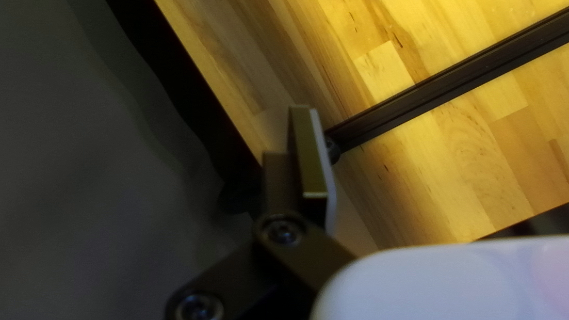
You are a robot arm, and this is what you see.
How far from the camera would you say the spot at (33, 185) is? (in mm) Roughly 392 millimeters from the viewpoint.
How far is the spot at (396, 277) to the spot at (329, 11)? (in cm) approx 40 centimeters
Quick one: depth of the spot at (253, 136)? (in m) I'd estimate 0.50 meters.
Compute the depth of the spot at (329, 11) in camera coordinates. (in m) About 0.45 meters from the camera.
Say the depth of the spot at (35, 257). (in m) It's 0.36 meters away.
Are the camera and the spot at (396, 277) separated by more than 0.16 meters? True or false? False
